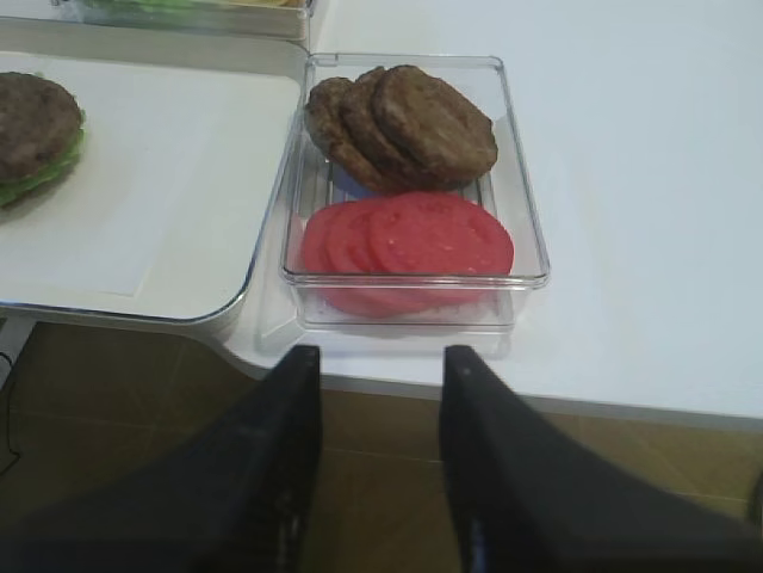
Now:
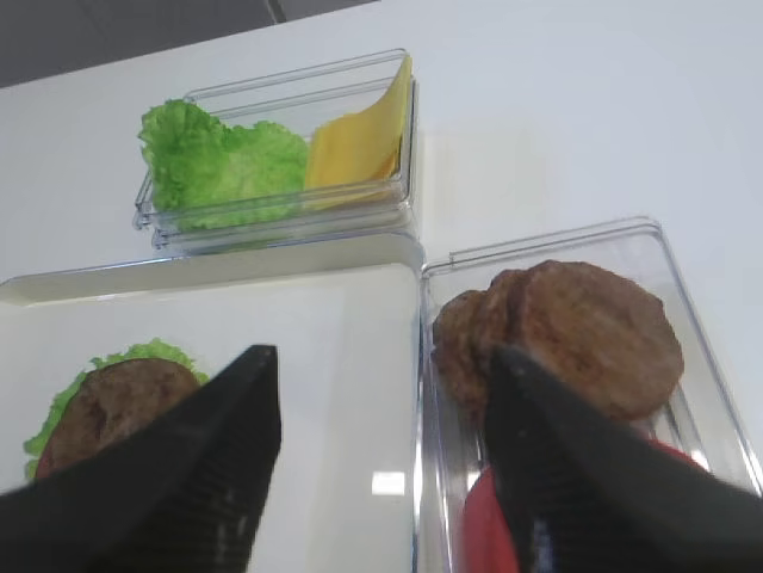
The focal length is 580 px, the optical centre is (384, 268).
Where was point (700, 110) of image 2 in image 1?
[550, 33]
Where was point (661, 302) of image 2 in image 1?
[490, 121]
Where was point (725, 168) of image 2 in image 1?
[557, 70]
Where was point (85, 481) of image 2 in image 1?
on the gripper
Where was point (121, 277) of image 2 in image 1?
[8, 32]
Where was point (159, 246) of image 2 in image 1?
[58, 3]
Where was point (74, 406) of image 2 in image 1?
out of view
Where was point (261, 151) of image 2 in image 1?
out of view
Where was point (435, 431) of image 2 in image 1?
[293, 187]
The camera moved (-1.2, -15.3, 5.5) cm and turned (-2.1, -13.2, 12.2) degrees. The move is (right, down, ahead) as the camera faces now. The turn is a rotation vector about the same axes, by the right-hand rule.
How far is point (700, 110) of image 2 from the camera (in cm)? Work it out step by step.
Match in image 1: (550, 33)
Lens distortion: small
With the camera's turn undone = (550, 33) rotated by (2.1, 13.2, -12.2) degrees = (647, -63)
Parallax in y = -63 - 110 = -173 px
Pixels from centre = -63 - 268 = -331 px
Depth = (focal length * move down - pixels from centre * move ahead) / parallax = (580 * (-15.3) - (-331) * 5.5) / (-173) = (-8874 - (-1820.5)) / (-173) = -7053.5 / (-173) = 40.8 cm
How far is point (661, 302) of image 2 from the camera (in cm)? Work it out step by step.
Match in image 1: (490, 121)
Lens distortion: small
With the camera's turn undone = (490, 121) rotated by (2.1, 13.2, -12.2) degrees = (598, 52)
Parallax in y = 52 - 302 = -250 px
Pixels from centre = 52 - 268 = -216 px
Depth = (focal length * move down - pixels from centre * move ahead) / parallax = (580 * (-15.3) - (-216) * 5.5) / (-250) = (-8874 - (-1188)) / (-250) = -7686 / (-250) = 30.7 cm
